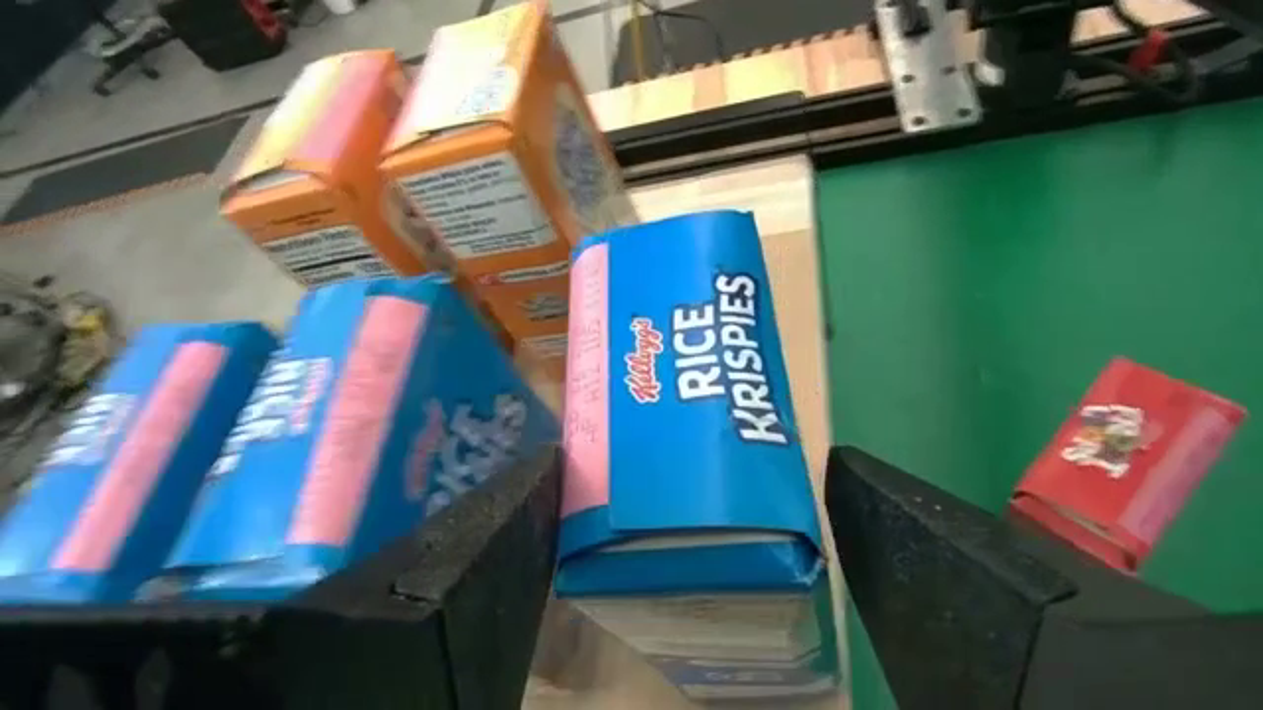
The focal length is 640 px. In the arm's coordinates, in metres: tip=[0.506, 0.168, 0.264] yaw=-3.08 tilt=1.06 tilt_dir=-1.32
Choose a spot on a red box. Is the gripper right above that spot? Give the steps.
Red box: at (1112, 480)
Going straight down, the gripper lands at: (696, 472)
Error right in the picture: about 0.107 m
Error up in the picture: about 0.045 m
Picture right, in the arm's axes = (cos(yaw), sin(yaw)) = (cos(-3.08), sin(-3.08)) = (-0.998, -0.062)
Picture up, in the arm's axes = (-sin(yaw), cos(yaw)) = (0.062, -0.998)
Move = error right * picture right + error up * picture up = 0.107 * (-0.998, -0.062) + 0.045 * (0.062, -0.998) = (-0.104, -0.052) m
New position = tip + move = (0.506, 0.168) + (-0.104, -0.052) = (0.402, 0.116) m
Length of the move = sqrt((-0.104)^2 + (-0.052)^2) = 0.116 m
Lined up (within 0.02 m)? 0.116 >= 0.02, so no
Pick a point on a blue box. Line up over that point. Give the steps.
Blue box: at (391, 413)
Going straight down, the gripper lands at: (696, 472)
Error right in the picture: about -0.058 m
Error up in the picture: about 0.017 m
Picture right, in the arm's axes = (cos(yaw), sin(yaw)) = (cos(-3.08), sin(-3.08)) = (-0.998, -0.062)
Picture up, in the arm's axes = (-sin(yaw), cos(yaw)) = (0.062, -0.998)
Move = error right * picture right + error up * picture up = -0.058 * (-0.998, -0.062) + 0.017 * (0.062, -0.998) = (0.059, -0.013) m
New position = tip + move = (0.506, 0.168) + (0.059, -0.013) = (0.565, 0.155) m
Length of the move = sqrt(0.059^2 + (-0.013)^2) = 0.060 m
Lined up to begin with (within 0.02 m)? 0.060 >= 0.02, so no
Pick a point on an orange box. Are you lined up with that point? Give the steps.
Orange box: at (336, 225)
Going straight down, the gripper lands at: (696, 472)
Error right in the picture: about -0.111 m
Error up in the picture: about 0.105 m
Picture right, in the arm's axes = (cos(yaw), sin(yaw)) = (cos(-3.08), sin(-3.08)) = (-0.998, -0.062)
Picture up, in the arm's axes = (-sin(yaw), cos(yaw)) = (0.062, -0.998)
Move = error right * picture right + error up * picture up = -0.111 * (-0.998, -0.062) + 0.105 * (0.062, -0.998) = (0.117, -0.098) m
New position = tip + move = (0.506, 0.168) + (0.117, -0.098) = (0.623, 0.070) m
Length of the move = sqrt(0.117^2 + (-0.098)^2) = 0.153 m
Lined up (within 0.02 m)? 0.153 >= 0.02, so no
